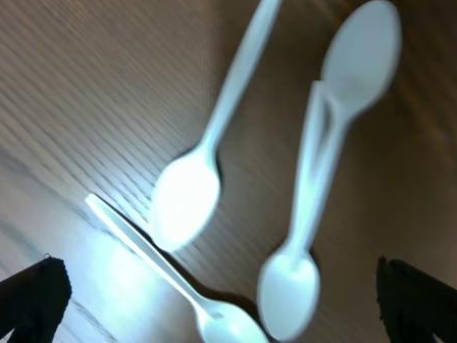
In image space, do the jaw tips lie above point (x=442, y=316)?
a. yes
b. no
a.
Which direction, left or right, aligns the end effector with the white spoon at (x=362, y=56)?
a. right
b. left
a.
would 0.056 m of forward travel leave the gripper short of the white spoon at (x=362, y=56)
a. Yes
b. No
a.
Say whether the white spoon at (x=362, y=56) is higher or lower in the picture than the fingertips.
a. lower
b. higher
b.
